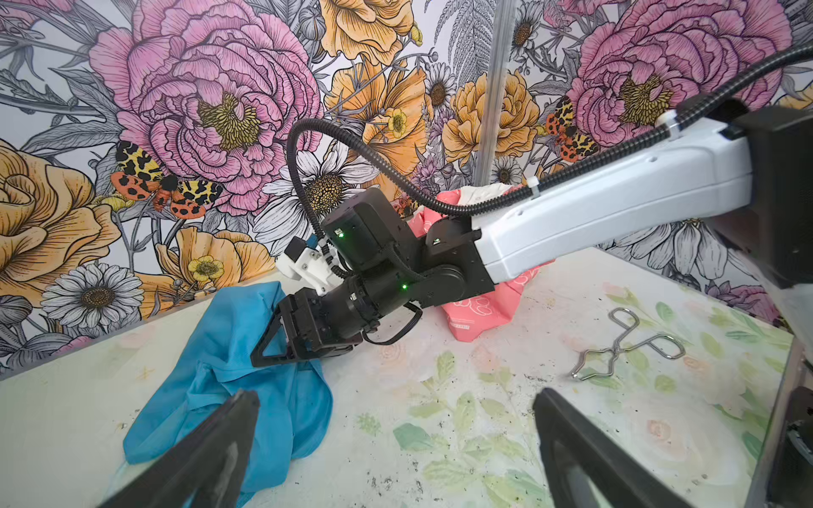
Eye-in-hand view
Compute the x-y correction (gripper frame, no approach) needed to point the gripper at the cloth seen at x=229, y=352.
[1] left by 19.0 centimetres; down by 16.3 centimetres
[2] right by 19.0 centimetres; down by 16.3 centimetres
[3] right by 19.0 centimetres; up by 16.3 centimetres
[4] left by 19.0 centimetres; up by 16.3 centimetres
[1] left by 19.0 centimetres; down by 16.3 centimetres

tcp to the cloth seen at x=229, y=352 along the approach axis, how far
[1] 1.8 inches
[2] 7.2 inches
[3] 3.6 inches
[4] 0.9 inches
[2] 7.2 inches

